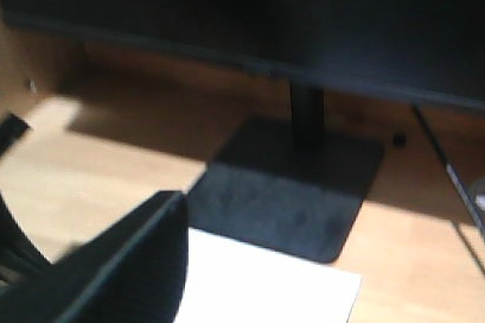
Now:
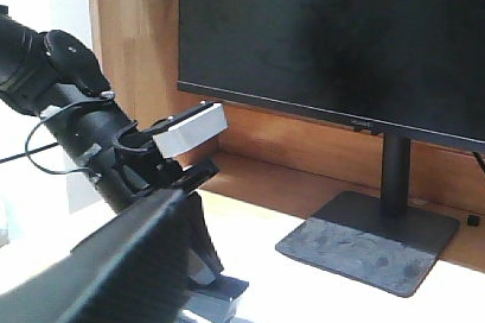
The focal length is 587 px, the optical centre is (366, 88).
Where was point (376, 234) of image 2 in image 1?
[290, 179]
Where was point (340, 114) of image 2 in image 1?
[229, 59]
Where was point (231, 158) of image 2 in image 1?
[107, 81]
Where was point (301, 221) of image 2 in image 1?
[201, 170]
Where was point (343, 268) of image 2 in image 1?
[255, 235]
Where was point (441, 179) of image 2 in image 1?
[361, 95]
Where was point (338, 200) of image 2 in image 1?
[242, 134]
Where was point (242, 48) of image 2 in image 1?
out of view
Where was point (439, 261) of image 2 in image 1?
[364, 205]
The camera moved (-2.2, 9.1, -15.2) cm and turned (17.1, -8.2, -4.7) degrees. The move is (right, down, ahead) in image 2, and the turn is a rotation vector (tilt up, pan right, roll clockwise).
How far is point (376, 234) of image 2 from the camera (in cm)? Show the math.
In image 1: (290, 179)
Lens distortion: small
Corrected for the turn = (290, 179) rotated by (-17.1, 8.2, 4.7) degrees = (356, 367)
Parallax in y = 367 - 234 = 133 px
Pixels from centre = 367 - 88 = 279 px
Depth = (focal length * move down - pixels from centre * move ahead) / parallax = (587 * 9.1 - 279 * (-15.2)) / 133 = (5341.7 - (-4240.8)) / 133 = 9582.5 / 133 = 72.0 cm
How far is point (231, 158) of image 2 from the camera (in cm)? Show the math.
In image 1: (107, 81)
Lens distortion: small
Corrected for the turn = (107, 81) rotated by (-17.1, 8.2, 4.7) degrees = (189, 239)
Parallax in y = 239 - 158 = 81 px
Pixels from centre = 239 - 88 = 151 px
Depth = (focal length * move down - pixels from centre * move ahead) / parallax = (587 * 9.1 - 151 * (-15.2)) / 81 = (5341.7 - (-2295.2)) / 81 = 7636.9 / 81 = 94.3 cm
